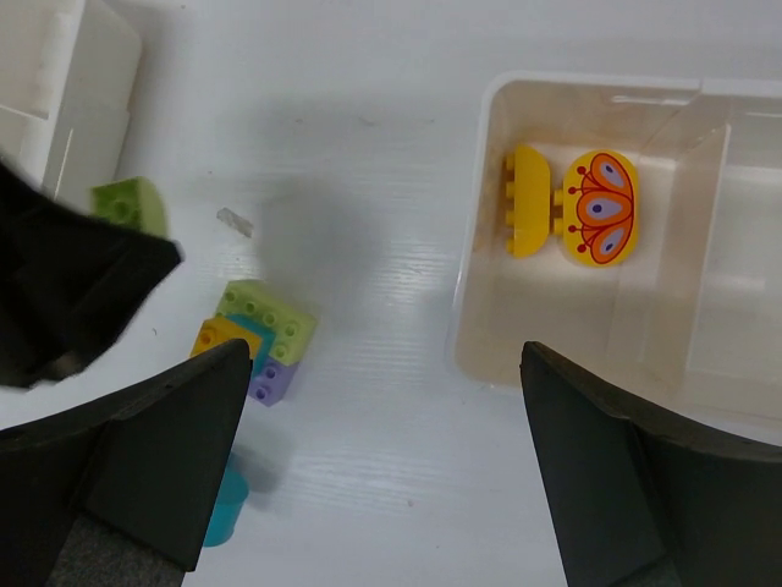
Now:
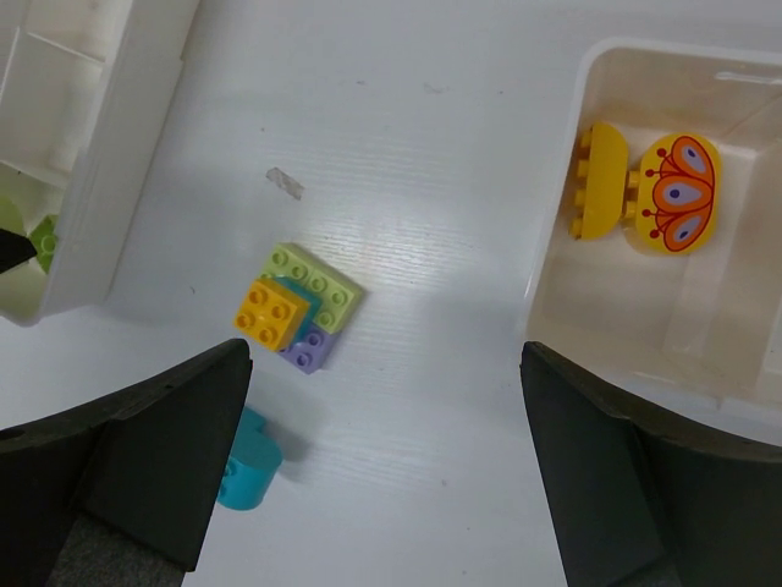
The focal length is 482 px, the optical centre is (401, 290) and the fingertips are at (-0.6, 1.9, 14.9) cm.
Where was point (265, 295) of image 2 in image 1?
[216, 335]
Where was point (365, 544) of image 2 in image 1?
[339, 569]
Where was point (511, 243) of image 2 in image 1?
[453, 265]
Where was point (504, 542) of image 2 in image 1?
[475, 559]
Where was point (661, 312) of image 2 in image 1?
[600, 322]
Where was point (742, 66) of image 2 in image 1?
[632, 90]
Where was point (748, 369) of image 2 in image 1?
[677, 373]
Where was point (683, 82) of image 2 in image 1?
[586, 106]
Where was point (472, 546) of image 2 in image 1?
[444, 564]
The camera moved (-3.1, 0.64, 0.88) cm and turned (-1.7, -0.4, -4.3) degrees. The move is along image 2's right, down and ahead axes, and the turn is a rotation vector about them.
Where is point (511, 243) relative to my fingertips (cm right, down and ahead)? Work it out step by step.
Match in image 1: (453, 265)
Lens distortion: small
With the camera's turn undone = (453, 265) rotated by (1.7, 0.4, 4.3) degrees = (459, 255)
Disparity in x = 459 − 511 = -52 px
Pixels from centre = 459 − 401 = 58 px
Depth = (focal length × move right − pixels from centre × move ahead) / disparity = (482 × (-3.1) − 58 × 0.88) / (-52) = (-1494.2 − 51.04) / (-52) = -1545.24 / (-52) = 29.7 cm
Right of the camera = (x − centre x) × depth / focal length = (511 − 401) × 29.7 / 482 = 6.8 cm
Down from the camera = (y − centre y) × depth / focal length = (243 − 290) × 29.7 / 482 = -2.9 cm
Offset = (right, down, depth) − fingertips = (6.8, -2.9, 29.7) − (-0.6, 1.9, 14.9) = (7.4, -4.8, 14.8) cm
Would closing now pinch that exact spot? no
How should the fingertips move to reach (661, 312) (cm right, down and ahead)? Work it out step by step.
Match in image 1: (600, 322)
Lens distortion: small
With the camera's turn undone = (600, 322) rotated by (1.7, 0.4, 4.3) degrees = (601, 323)
Disparity in x = 601 − 661 = -60 px
Pixels from centre = 601 − 401 = 200 px
Depth = (focal length × move right − pixels from centre × move ahead) / disparity = (482 × (-3.1) − 200 × 0.88) / (-60) = (-1494.2 − 176) / (-60) = -1670.2 / (-60) = 27.8 cm
Right of the camera ≈ 15.2 cm
Down from the camera ≈ 1.3 cm
Offset = (right, down, depth) − fingertips = (15.2, 1.3, 27.8) − (-0.6, 1.9, 14.9) = (15.8, -0.6, 12.9) cm
Would closing now pinch that exact spot? no
